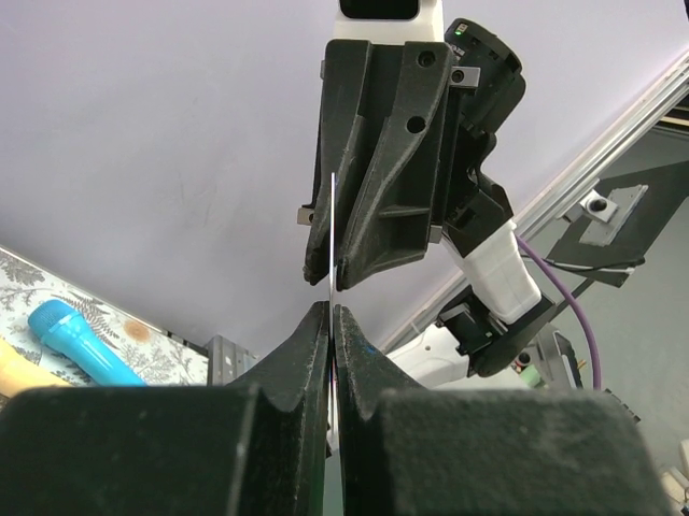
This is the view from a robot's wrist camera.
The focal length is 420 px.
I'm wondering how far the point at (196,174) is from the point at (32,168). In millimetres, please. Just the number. 209
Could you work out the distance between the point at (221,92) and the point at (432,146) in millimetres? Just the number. 448
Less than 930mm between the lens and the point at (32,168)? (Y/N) Y
